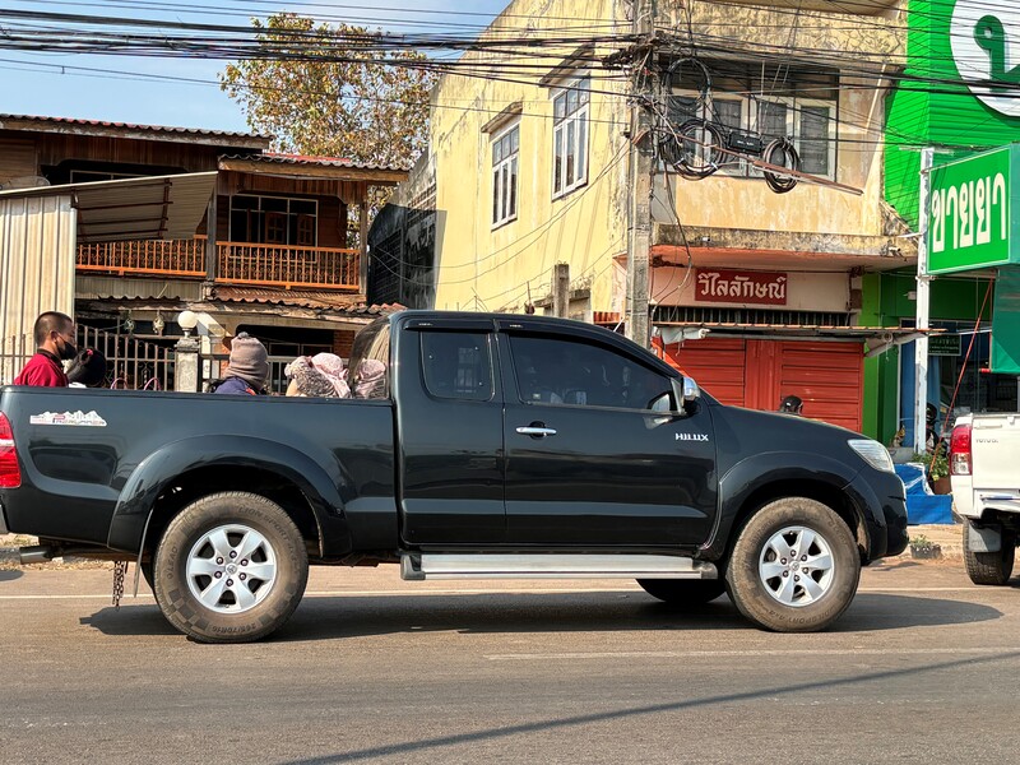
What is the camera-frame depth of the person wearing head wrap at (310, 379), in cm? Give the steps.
Edge pixels: (286, 392), (337, 392)
Actual size across the view ≈ 31.7 cm
Size in pixels = 337 - 286 = 51 px
Focal length ≈ 1260 px
Distance from the camera = focal length · actual size / size in pixels = 1260 · 31.7 / 51 = 783.2 cm
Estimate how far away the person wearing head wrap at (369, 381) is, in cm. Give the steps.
Edge pixels: (368, 358), (368, 399)
Actual size across the view ≈ 24.8 cm
Size in pixels = 399 - 358 = 41 px
Distance from the camera = focal length · actual size / size in pixels = 1260 · 24.8 / 41 = 762.1 cm
